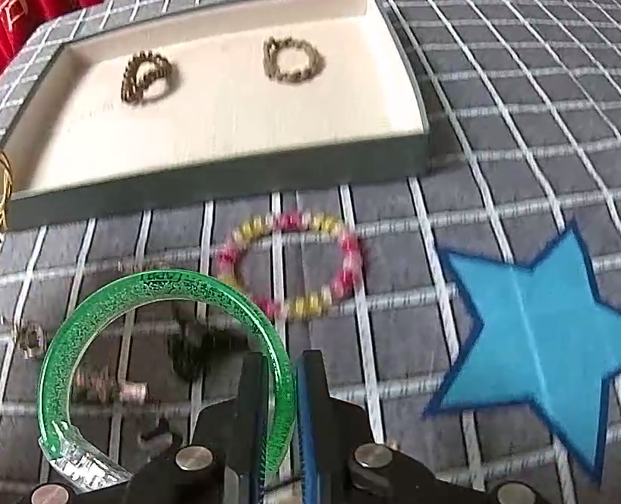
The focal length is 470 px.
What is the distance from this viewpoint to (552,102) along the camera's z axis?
289 millimetres

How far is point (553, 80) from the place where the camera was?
0.304 meters

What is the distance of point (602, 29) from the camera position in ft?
1.150

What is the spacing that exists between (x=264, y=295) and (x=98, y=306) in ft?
0.341

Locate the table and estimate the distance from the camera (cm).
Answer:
(556, 96), 29.3 cm

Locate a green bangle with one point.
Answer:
[102,316]

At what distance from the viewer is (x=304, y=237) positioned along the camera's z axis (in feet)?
0.801

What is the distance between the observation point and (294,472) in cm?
17.6

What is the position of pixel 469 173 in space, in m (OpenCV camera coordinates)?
(0.093, -0.045, 0.258)

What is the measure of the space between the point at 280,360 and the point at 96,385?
0.409ft

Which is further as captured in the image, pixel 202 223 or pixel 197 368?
pixel 202 223

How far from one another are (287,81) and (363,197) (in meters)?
0.124

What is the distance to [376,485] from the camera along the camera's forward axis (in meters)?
0.069

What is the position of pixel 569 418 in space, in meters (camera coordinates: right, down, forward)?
(0.115, 0.072, 0.173)

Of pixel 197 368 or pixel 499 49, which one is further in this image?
pixel 499 49

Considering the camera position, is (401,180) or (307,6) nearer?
(401,180)

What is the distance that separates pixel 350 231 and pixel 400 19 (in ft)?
0.805

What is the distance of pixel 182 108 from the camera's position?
0.319 m

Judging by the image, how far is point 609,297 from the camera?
20.3 cm
